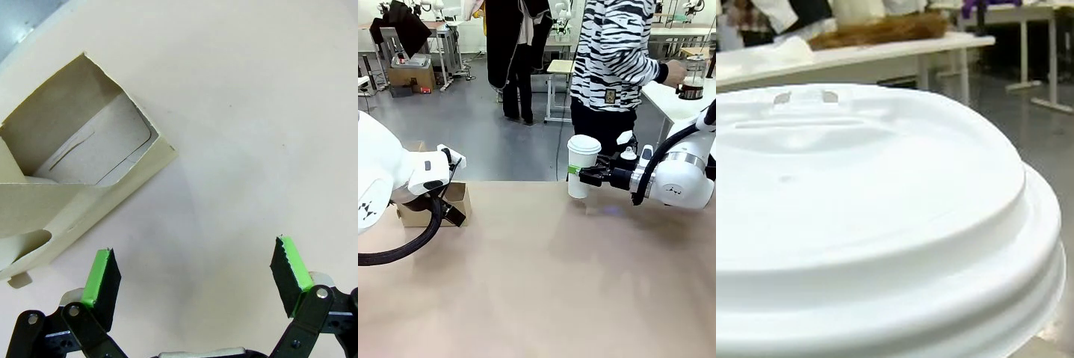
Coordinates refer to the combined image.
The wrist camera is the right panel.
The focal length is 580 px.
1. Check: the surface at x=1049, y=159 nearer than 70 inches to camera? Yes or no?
No.
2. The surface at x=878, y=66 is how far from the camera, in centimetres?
178 centimetres.
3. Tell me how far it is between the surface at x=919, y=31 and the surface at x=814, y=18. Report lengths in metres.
1.22 metres.
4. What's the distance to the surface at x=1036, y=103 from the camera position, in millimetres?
4929 millimetres.
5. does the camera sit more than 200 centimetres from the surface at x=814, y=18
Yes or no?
Yes.
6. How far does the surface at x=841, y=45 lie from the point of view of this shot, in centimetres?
189 centimetres.
